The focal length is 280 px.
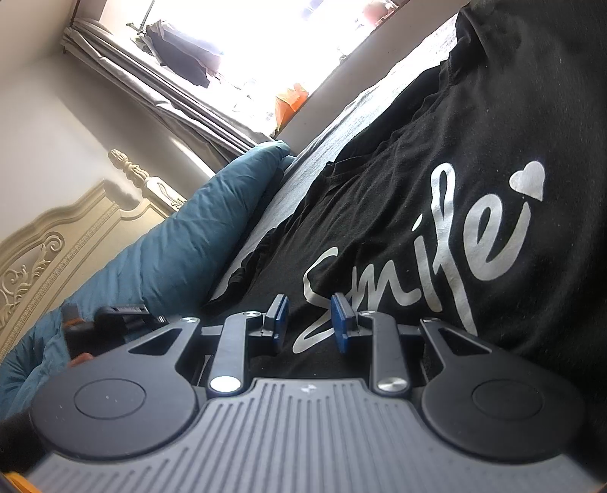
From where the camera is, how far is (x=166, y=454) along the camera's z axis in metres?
0.036

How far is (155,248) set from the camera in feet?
1.891

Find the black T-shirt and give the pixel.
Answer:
[474, 151]

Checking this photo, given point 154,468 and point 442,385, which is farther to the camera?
point 442,385

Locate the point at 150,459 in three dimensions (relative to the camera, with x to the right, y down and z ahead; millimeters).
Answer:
(-28, 37, 34)

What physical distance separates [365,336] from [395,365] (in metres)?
0.027

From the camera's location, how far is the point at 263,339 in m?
0.097

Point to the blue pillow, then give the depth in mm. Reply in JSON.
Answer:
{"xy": [197, 235], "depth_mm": 584}

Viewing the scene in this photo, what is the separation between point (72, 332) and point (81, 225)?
105.6 cm

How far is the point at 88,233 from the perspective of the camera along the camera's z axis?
3.081 feet

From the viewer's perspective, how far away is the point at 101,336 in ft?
0.764

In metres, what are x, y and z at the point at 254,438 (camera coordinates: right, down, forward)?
(-0.010, 0.034, 0.043)

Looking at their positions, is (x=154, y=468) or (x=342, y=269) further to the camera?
(x=342, y=269)

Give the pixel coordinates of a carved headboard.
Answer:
[57,257]

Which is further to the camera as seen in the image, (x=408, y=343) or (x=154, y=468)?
(x=408, y=343)

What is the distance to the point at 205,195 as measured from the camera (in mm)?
682

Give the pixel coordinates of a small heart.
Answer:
(529,179)

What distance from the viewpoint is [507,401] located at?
0.045m

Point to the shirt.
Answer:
[436, 246]

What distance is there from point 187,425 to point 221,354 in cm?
3.0

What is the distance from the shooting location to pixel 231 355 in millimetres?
73

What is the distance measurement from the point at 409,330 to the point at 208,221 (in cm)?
59.1
